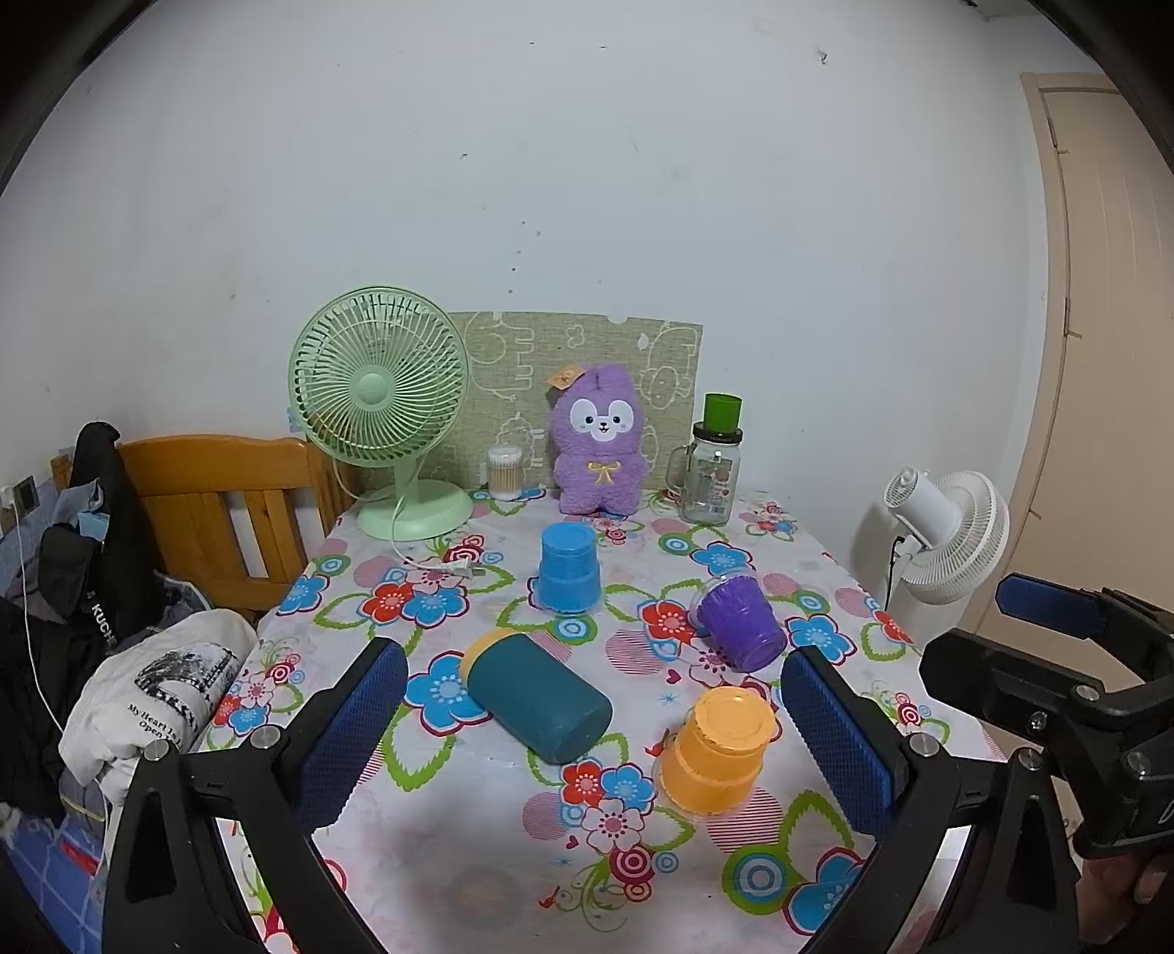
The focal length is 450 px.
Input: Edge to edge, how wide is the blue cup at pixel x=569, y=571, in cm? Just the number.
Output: 5.9
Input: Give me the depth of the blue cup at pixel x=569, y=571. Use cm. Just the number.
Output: 42.9
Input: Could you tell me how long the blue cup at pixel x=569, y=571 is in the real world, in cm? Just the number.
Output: 9.1
